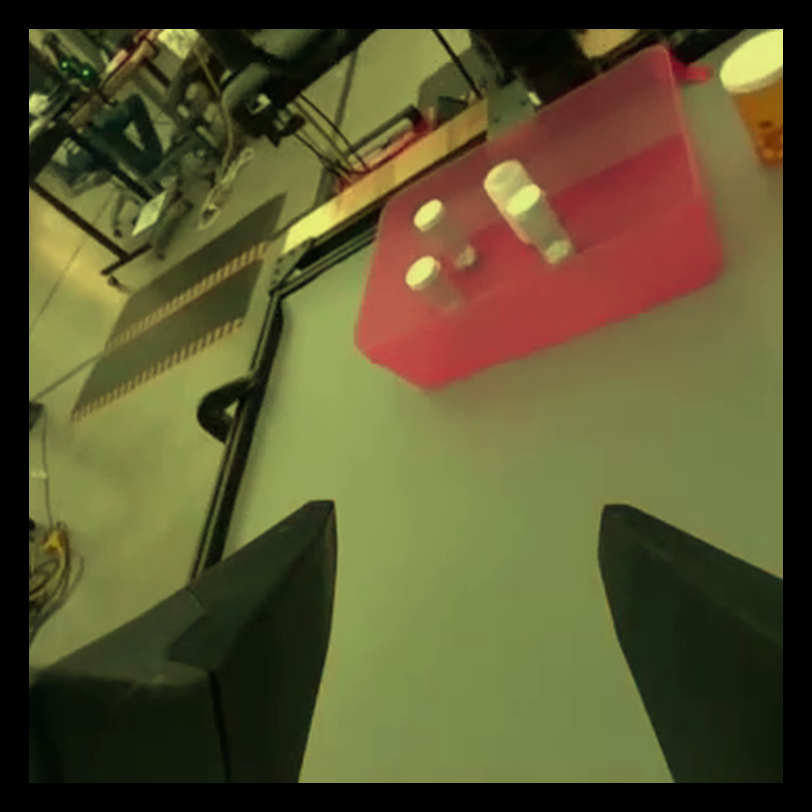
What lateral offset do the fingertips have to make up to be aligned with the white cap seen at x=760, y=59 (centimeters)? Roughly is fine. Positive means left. -19
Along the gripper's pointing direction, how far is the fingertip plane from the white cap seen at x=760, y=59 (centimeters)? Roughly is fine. 34
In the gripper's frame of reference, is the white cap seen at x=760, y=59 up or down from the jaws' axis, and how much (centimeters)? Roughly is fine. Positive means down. -12
